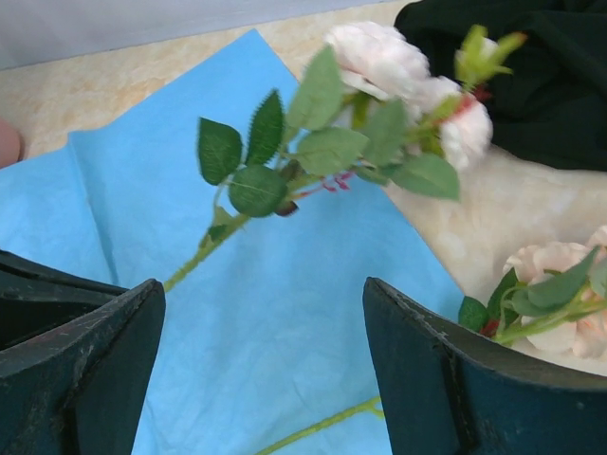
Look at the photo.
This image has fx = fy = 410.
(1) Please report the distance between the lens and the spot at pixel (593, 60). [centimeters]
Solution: 31.0 cm.
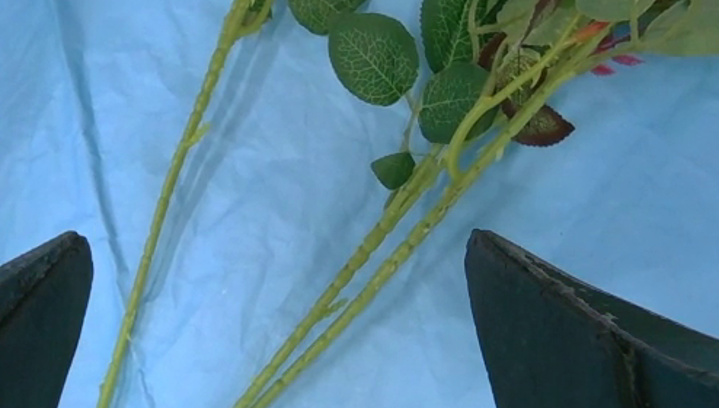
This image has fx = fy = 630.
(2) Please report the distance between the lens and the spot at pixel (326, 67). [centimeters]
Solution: 27.5 cm.
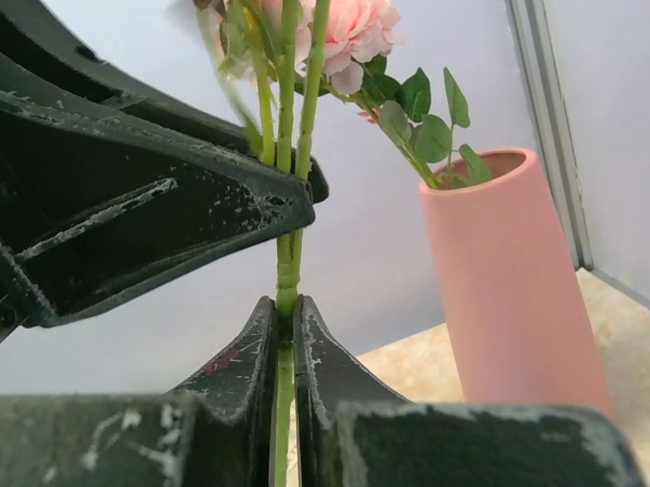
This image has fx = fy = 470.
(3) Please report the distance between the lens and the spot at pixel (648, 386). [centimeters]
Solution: 46.2 cm.
